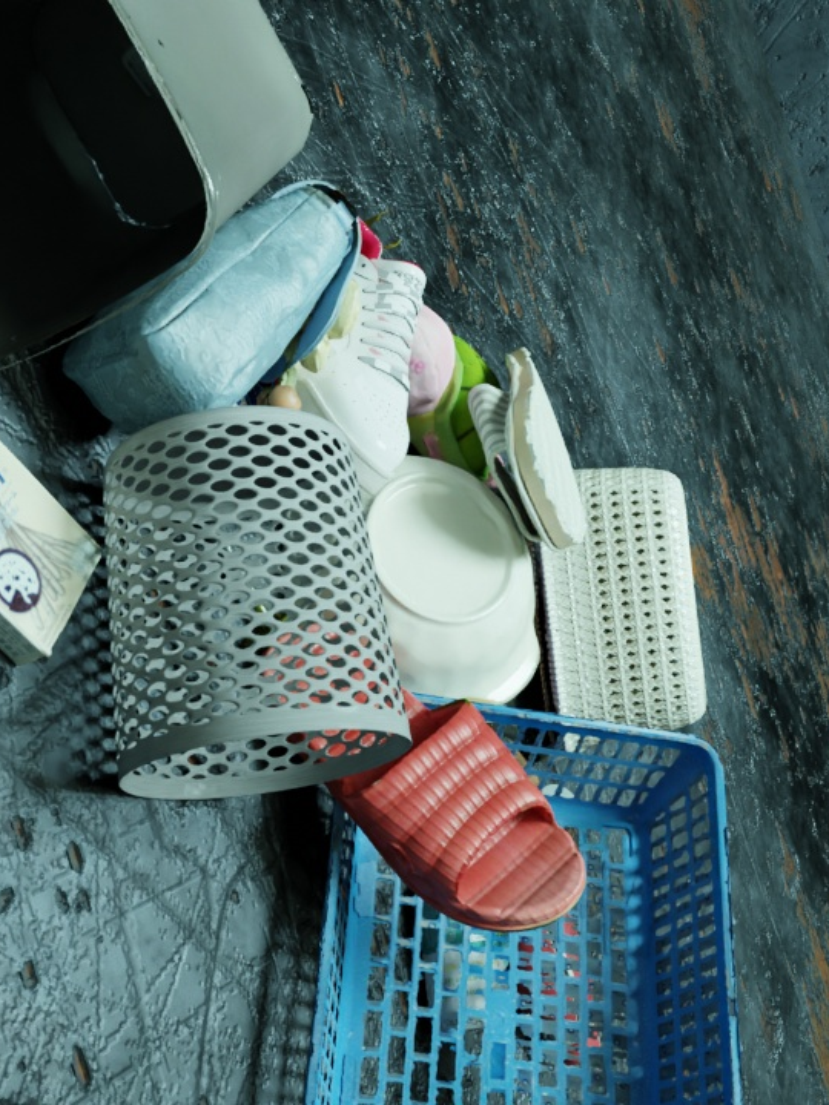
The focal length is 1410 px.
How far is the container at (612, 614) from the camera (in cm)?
116.5
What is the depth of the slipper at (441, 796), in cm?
85.2
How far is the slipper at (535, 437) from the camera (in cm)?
103.5
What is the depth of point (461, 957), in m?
0.93
